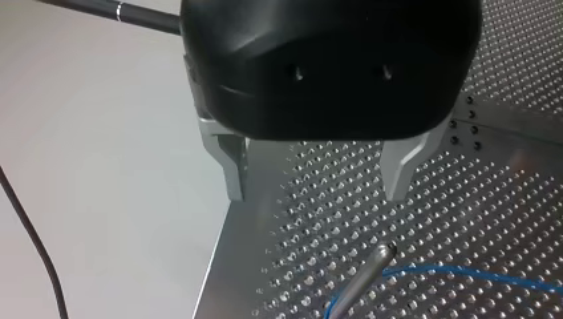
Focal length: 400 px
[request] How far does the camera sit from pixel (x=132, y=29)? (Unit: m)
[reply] 0.602
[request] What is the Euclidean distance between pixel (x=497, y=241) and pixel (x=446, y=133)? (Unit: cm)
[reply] 15.7
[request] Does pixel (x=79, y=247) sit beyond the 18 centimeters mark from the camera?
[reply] yes
